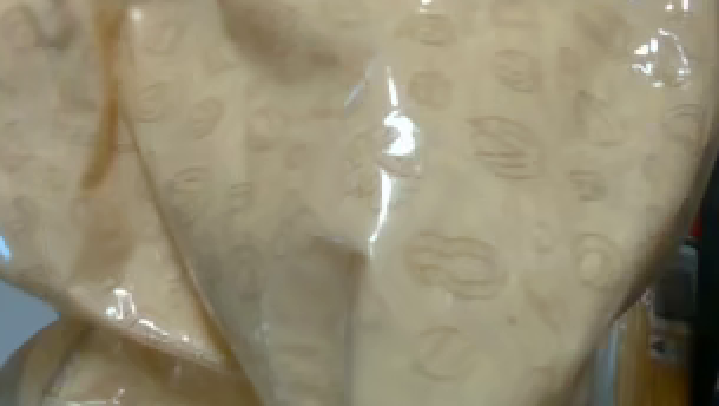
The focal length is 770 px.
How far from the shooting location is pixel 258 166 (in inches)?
3.82

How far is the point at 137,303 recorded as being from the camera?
0.334 ft

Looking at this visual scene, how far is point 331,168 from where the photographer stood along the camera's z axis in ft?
0.305

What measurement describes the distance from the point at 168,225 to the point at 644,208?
0.060m

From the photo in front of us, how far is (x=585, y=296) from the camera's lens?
0.284 feet

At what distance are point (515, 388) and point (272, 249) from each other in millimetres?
33

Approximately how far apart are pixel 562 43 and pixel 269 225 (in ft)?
0.140

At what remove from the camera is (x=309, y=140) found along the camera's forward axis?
0.095 metres

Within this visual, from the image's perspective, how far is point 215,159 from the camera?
0.325ft

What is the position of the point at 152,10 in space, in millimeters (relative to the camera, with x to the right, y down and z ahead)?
(-29, -27, 109)

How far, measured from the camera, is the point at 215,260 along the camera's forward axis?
0.318 feet

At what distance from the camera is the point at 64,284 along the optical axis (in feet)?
0.338

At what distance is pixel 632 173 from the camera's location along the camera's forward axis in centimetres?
9.0

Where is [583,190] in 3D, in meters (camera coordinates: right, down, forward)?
(0.027, -0.002, 0.090)

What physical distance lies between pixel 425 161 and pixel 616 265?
25 mm

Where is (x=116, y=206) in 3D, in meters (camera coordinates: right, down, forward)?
(-0.032, 0.000, 0.105)

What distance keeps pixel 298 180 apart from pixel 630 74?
0.143ft
